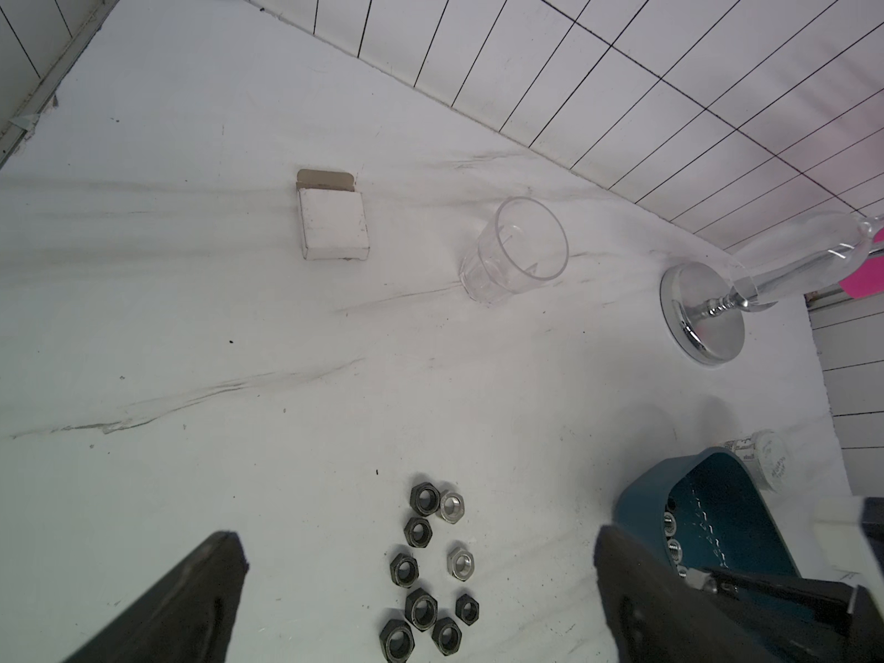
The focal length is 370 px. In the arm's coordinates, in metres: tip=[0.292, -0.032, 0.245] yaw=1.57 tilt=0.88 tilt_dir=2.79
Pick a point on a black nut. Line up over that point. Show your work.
Black nut: pixel (395, 641)
Where the gripper would land: (292, 496)
Gap right in the picture: about 0.087 m
Gap up in the picture: about -0.100 m
Picture right, in the arm's axes = (cos(yaw), sin(yaw)) = (cos(1.57), sin(1.57)) = (0.001, 1.000)
Picture up, in the arm's axes = (-sin(yaw), cos(yaw)) = (-1.000, 0.001)
Move = gap right * picture right + gap up * picture up = 0.087 * (0.001, 1.000) + (-0.100) * (-1.000, 0.001) = (0.100, 0.087) m
Target = tip + move = (0.292, -0.032) + (0.100, 0.087) = (0.392, 0.055) m
Distance to move = sqrt(0.100^2 + 0.087^2) = 0.133 m
Lined up to begin with (within 0.02 m)? 0.133 >= 0.02, so no
